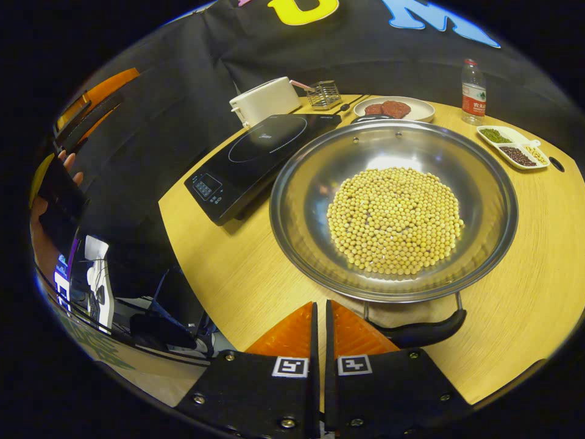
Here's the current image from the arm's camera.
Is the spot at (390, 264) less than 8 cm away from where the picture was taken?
nope

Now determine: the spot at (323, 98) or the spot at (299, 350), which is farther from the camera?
the spot at (323, 98)

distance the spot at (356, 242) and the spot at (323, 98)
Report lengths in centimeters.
53.1 cm

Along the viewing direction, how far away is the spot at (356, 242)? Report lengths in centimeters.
20.6 cm

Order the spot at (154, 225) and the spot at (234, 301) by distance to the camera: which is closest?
the spot at (234, 301)

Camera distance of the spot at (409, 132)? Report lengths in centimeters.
22.0 cm

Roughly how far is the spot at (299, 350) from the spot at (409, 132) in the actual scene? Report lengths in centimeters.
30.9 cm

